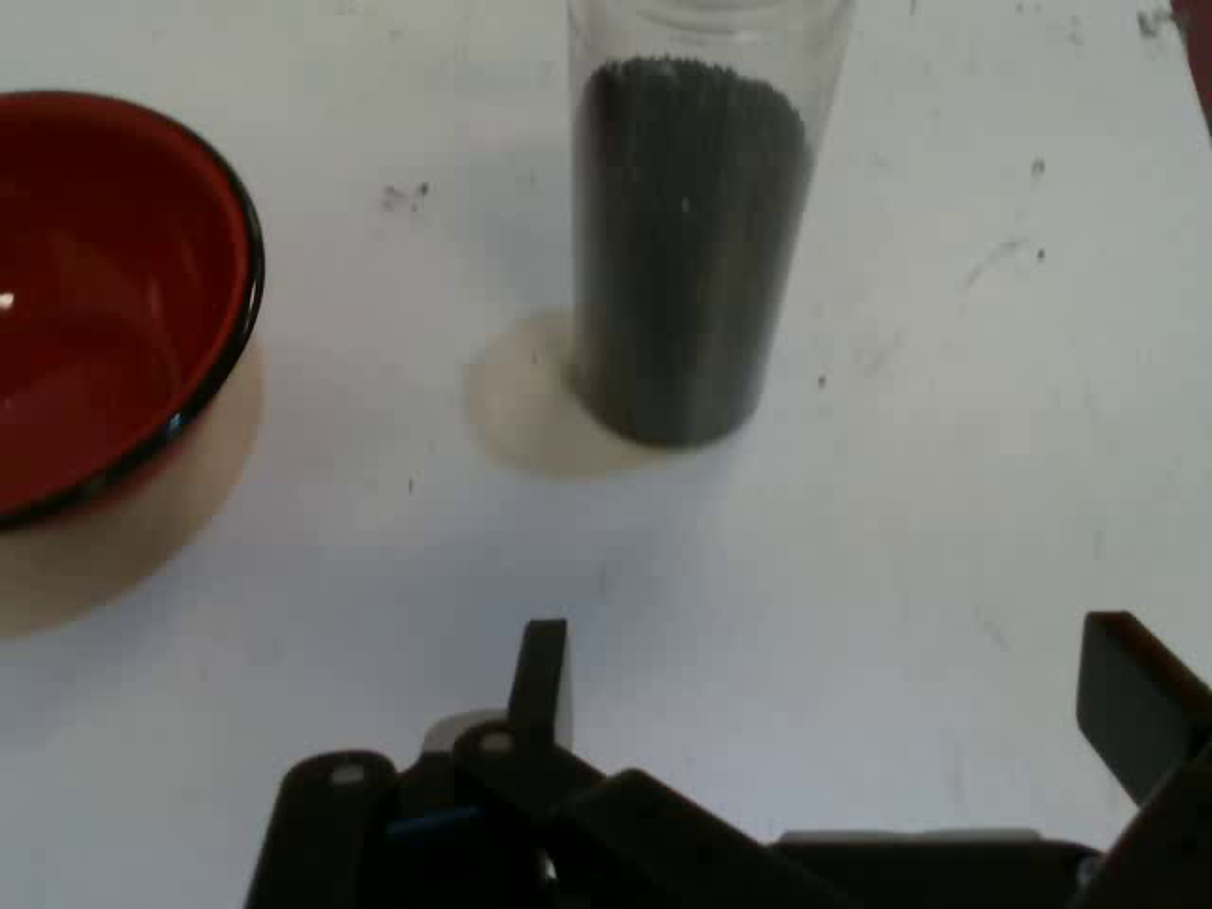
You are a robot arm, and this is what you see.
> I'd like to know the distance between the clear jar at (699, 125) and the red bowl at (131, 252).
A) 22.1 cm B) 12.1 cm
A
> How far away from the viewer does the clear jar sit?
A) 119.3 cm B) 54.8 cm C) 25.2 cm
C
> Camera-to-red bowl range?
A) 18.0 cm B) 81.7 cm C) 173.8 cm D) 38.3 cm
D
